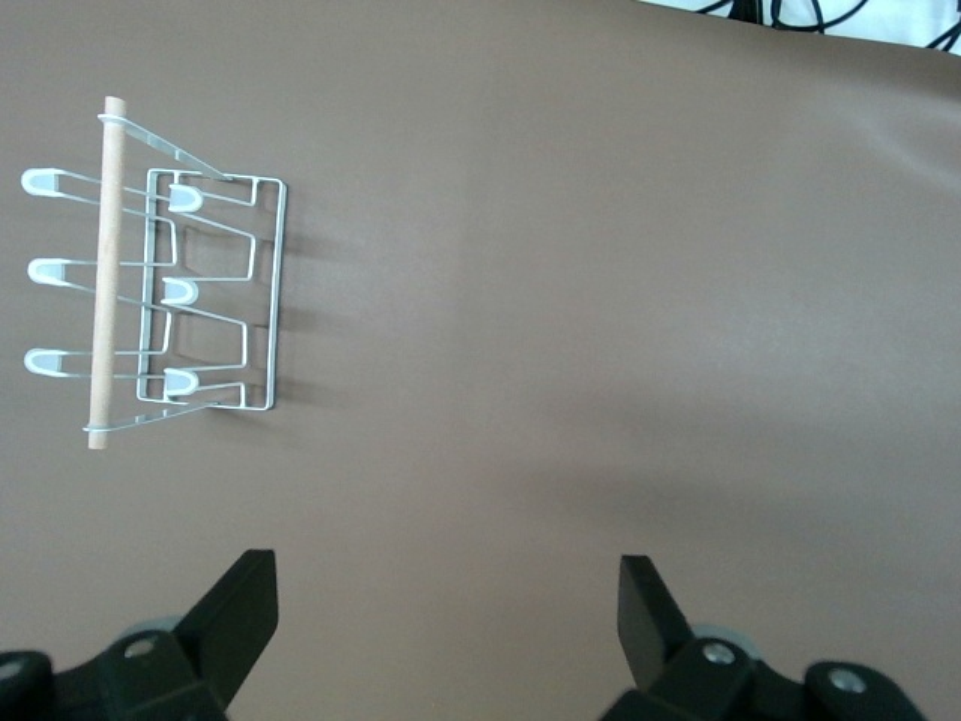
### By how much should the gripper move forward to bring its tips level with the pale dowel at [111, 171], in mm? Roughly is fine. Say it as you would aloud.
Two hundred fifty-eight millimetres

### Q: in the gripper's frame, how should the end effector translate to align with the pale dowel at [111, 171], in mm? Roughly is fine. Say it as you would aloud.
Left by two hundred fifty-three millimetres, then up by one hundred seventy-eight millimetres

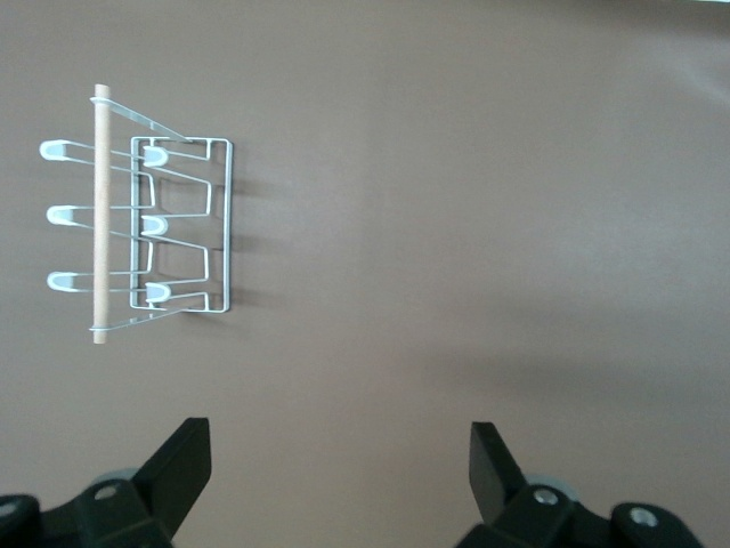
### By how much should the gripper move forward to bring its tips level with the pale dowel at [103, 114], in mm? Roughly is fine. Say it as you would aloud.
Two hundred seventy-three millimetres

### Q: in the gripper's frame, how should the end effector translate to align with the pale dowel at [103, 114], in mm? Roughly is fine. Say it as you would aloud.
Left by two hundred forty-four millimetres, then up by one hundred ninety-six millimetres

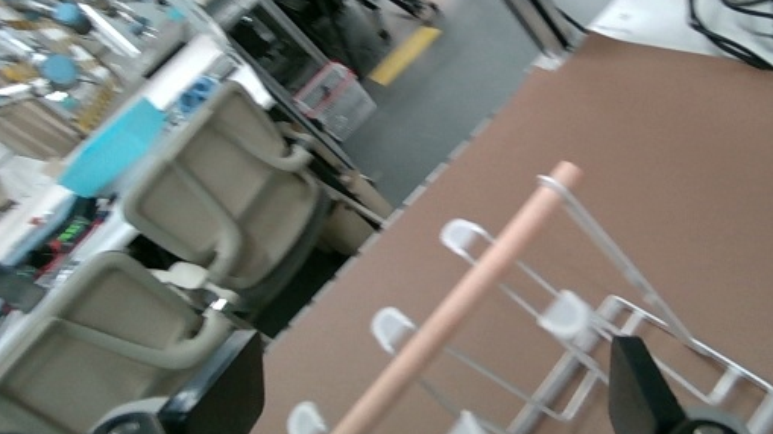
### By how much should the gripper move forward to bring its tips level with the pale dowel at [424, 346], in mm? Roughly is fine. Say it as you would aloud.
One hundred seven millimetres

